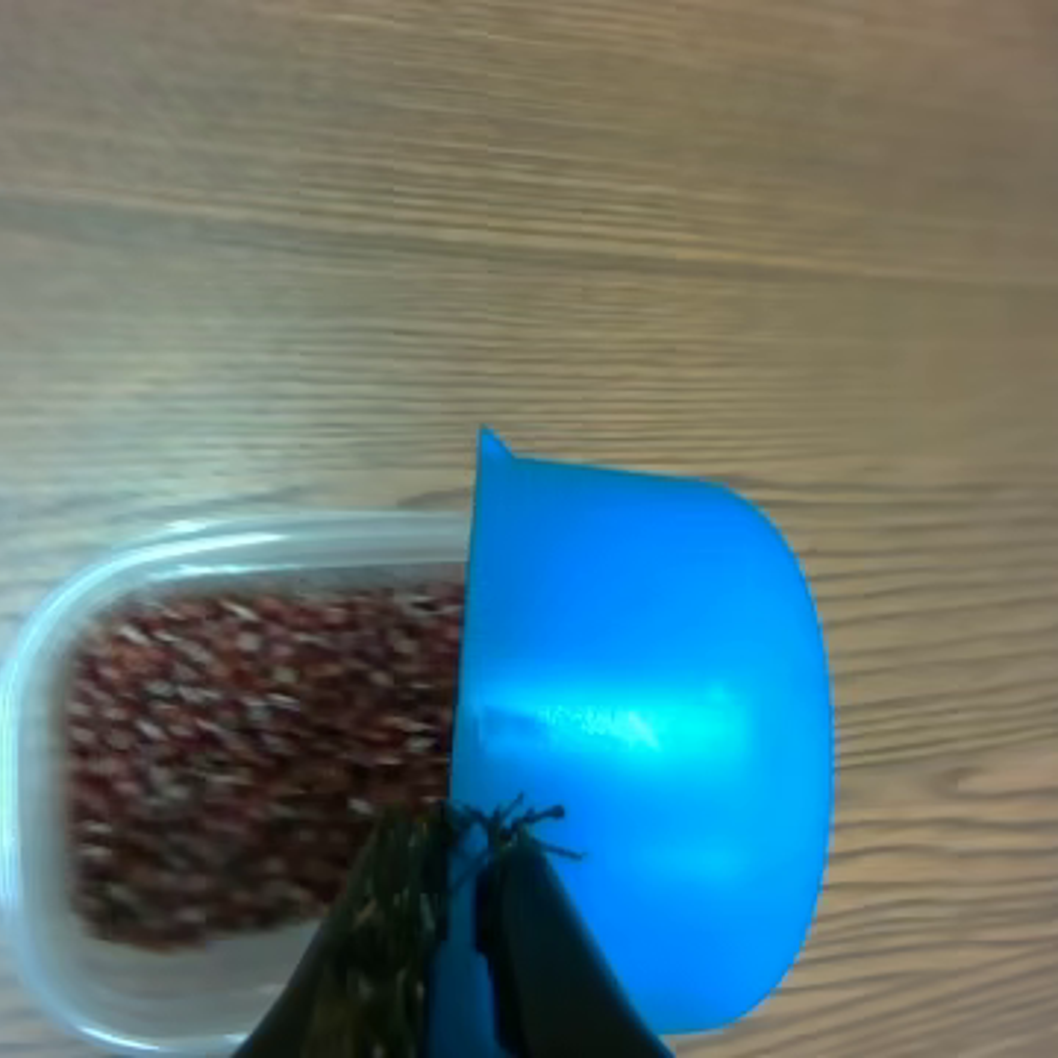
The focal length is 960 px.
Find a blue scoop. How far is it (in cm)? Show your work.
Position in the image: (648, 715)
Edges: (456, 723), (831, 753)
Size in pixels = sqrt((831 - 456)^2 + (753 - 723)^2) = 376 px
Actual size: about 4.2 cm
Distance from the camera = focal length * actual size / size in pixels = 960 * 4.2 / 376 = 10.7 cm
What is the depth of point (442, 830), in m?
0.088
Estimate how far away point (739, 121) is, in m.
0.384
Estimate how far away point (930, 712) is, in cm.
36.4
